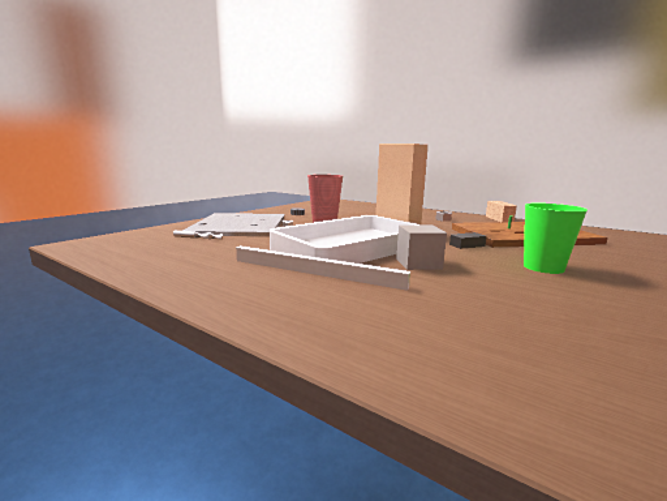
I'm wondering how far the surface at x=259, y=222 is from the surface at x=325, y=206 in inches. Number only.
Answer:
5.1
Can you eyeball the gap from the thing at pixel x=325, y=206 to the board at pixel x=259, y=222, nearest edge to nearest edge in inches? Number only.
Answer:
2.5
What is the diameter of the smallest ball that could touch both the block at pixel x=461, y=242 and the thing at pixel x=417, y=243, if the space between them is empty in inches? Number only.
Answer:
3.2
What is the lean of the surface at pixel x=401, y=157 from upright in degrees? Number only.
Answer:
0
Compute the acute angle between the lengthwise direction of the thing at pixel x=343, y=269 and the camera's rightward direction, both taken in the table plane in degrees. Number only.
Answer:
24
